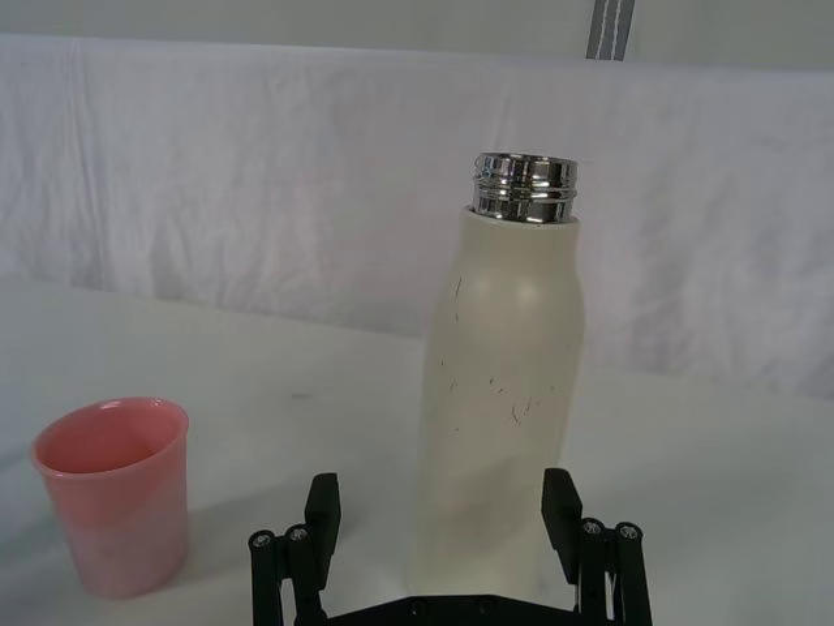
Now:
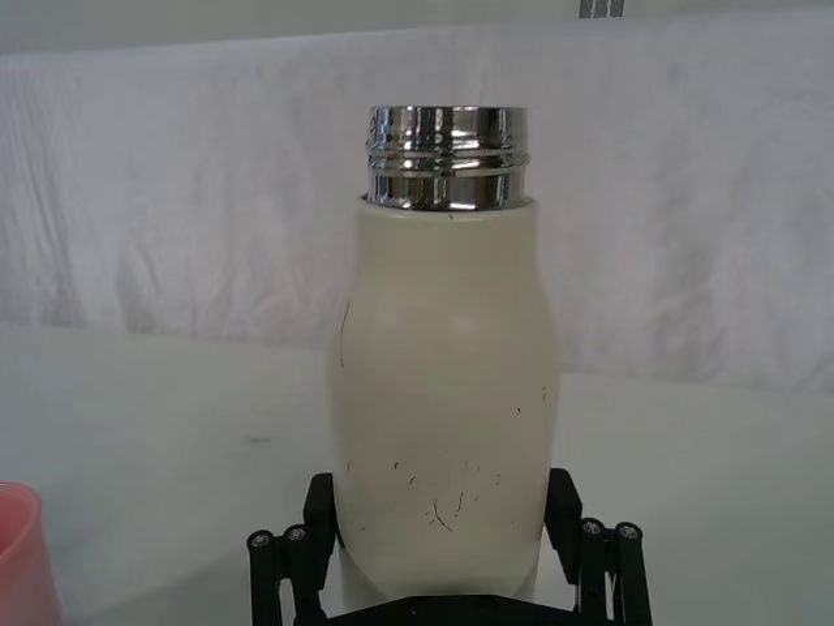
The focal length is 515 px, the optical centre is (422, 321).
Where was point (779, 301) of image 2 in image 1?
[739, 311]
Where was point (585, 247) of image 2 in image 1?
[581, 253]
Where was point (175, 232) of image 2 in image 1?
[212, 212]
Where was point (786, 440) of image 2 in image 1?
[733, 422]
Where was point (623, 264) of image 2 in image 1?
[611, 270]
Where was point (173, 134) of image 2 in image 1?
[220, 124]
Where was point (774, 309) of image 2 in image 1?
[734, 318]
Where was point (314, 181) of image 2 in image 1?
[347, 177]
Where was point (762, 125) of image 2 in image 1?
[735, 163]
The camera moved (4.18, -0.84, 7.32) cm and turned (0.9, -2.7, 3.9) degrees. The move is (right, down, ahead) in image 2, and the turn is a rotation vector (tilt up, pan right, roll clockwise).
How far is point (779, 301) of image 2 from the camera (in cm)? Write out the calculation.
In image 1: (739, 311)
Lens distortion: small
With the camera's turn undone = (739, 311) rotated by (-0.9, 2.7, -3.9) degrees = (772, 296)
Parallax in x = 772 − 779 = -7 px, too small to triangulate
Estimated depth ≈ 47.9 cm
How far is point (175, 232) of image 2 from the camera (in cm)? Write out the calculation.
In image 1: (212, 212)
Lens distortion: small
With the camera's turn undone = (212, 212) rotated by (-0.9, 2.7, -3.9) degrees = (234, 236)
Parallax in x = 234 − 175 = 59 px
Pixels from centre = 234 − 422 = -188 px
Depth = (focal length × move right − pixels from centre × move ahead) ÷ parallax = (515 × 4.18 − (-188) × 7.32) ÷ 59 = (2152.7 − (-1376.16)) ÷ 59 = 3528.86 ÷ 59 = 59.8 cm
